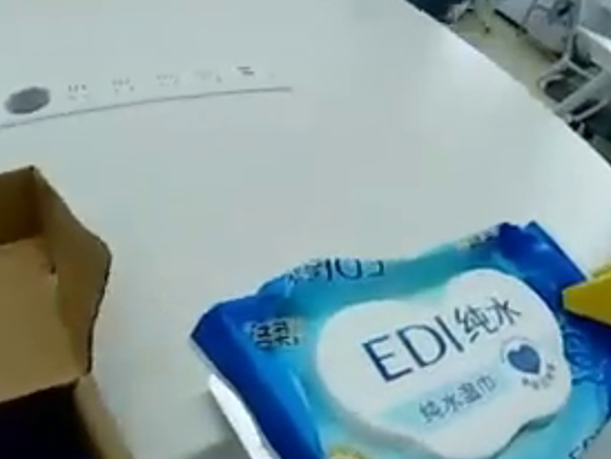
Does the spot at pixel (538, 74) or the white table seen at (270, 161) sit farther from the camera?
spot at pixel (538, 74)
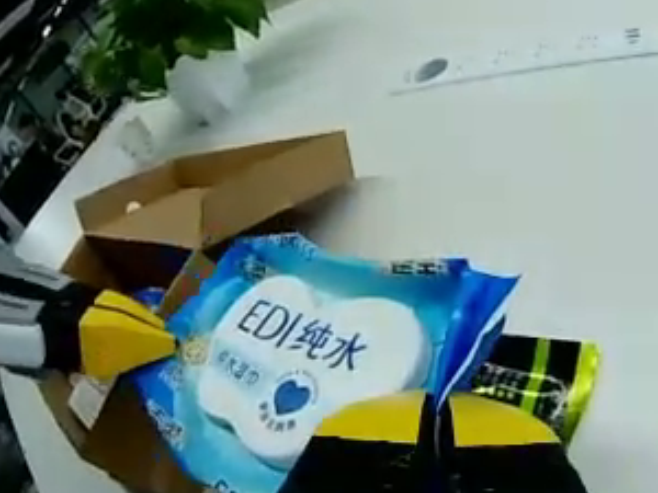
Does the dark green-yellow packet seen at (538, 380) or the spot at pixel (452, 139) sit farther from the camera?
spot at pixel (452, 139)
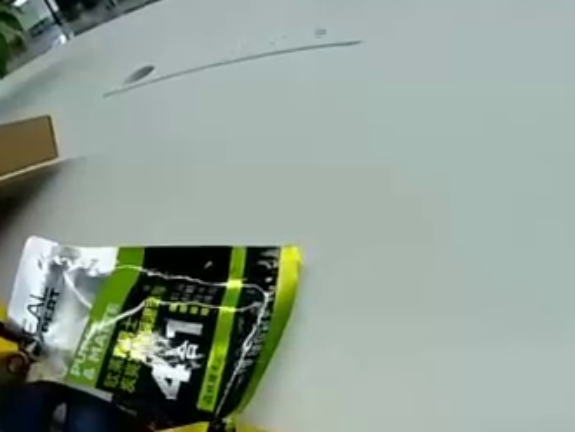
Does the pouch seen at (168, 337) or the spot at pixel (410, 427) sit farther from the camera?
pouch seen at (168, 337)
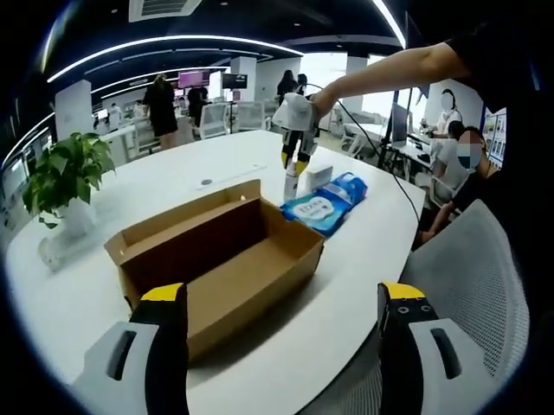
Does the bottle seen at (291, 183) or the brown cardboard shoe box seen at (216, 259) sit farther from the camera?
bottle
